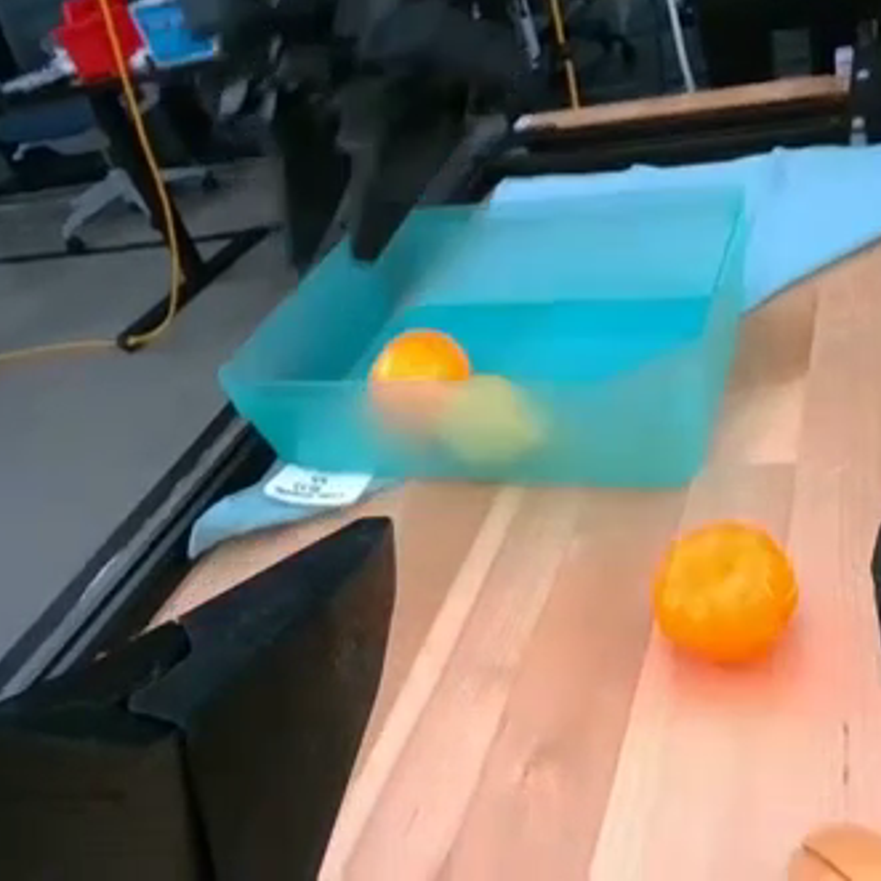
Input: The orange fruit located at column 727, row 576 is how far from the camera? Use inches. Round it. Number only.
Output: 12
Input: What's the actual width across the orange fruit located at column 727, row 576? Use inches. Round it. Number only.
Output: 2
